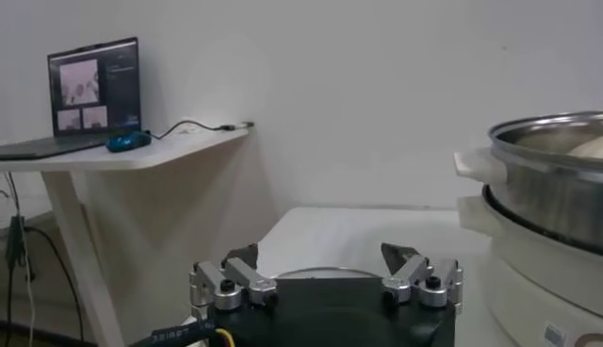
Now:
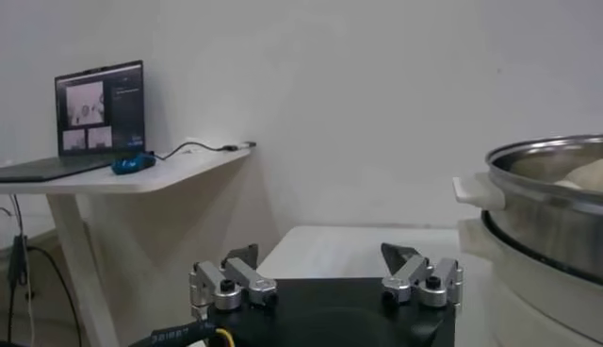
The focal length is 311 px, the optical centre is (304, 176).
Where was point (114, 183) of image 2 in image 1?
[109, 160]
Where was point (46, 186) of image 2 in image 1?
[40, 163]
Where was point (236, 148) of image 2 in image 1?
[233, 128]
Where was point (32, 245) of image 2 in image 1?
[29, 226]
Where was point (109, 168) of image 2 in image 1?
[104, 146]
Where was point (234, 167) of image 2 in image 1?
[231, 147]
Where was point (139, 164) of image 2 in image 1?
[134, 142]
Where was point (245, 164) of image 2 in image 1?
[243, 144]
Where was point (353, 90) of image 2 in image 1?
[353, 68]
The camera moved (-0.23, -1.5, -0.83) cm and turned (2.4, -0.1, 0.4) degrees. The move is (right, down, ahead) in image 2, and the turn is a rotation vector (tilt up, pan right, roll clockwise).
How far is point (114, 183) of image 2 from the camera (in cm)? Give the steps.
Same point in image 1: (109, 160)
Lens distortion: small
Corrected for the turn = (109, 160) rotated by (-2.4, 0.1, -0.4) degrees = (110, 174)
Shift in y = 174 - 183 = -9 px, too small to triangulate
Estimated depth ≈ 51.6 cm
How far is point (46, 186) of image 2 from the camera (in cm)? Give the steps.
Same point in image 1: (40, 163)
Lens distortion: small
Corrected for the turn = (40, 163) rotated by (-2.4, 0.1, -0.4) degrees = (41, 178)
Shift in y = 178 - 186 = -8 px, too small to triangulate
Estimated depth ≈ 57.3 cm
